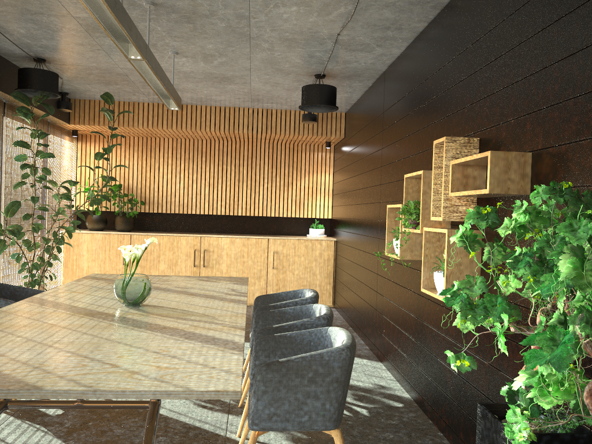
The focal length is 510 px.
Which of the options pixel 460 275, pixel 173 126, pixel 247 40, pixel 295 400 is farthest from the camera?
pixel 173 126

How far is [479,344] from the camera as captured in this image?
11.3 feet

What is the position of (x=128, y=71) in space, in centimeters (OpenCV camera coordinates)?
(-221, -197, 674)

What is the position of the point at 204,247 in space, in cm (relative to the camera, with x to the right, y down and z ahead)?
(-165, 46, 928)

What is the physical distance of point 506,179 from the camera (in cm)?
287

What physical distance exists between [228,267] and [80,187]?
3233mm

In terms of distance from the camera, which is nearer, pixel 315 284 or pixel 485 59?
pixel 485 59

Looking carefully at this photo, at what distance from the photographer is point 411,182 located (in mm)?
4464

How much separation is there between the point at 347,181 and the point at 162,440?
5.56 m

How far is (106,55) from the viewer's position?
606 cm

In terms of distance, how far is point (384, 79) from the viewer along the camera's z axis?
6.29 m

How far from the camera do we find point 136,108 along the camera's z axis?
8.61 metres

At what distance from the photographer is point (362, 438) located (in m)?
3.93

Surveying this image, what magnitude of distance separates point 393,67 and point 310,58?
95cm

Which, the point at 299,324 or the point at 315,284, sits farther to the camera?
the point at 315,284

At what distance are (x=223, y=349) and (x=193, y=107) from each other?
6536mm

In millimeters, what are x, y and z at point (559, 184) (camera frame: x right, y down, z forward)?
(1058, -152, 2059)

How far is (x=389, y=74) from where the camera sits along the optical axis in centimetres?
602

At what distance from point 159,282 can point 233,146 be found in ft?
16.3

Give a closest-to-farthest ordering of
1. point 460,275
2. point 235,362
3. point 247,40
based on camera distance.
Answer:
1. point 235,362
2. point 460,275
3. point 247,40

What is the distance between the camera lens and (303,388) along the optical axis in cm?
300

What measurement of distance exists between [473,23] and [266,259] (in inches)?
248

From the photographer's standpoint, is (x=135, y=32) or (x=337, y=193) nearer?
(x=135, y=32)
